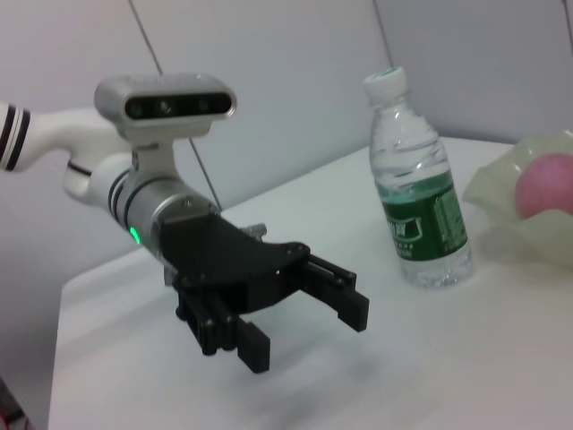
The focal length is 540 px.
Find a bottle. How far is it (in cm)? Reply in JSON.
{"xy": [416, 193], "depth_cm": 40.4}
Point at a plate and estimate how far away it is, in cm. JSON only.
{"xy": [501, 184], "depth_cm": 48.7}
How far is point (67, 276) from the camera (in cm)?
80.5
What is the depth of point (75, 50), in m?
0.748
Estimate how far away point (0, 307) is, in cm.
78.0
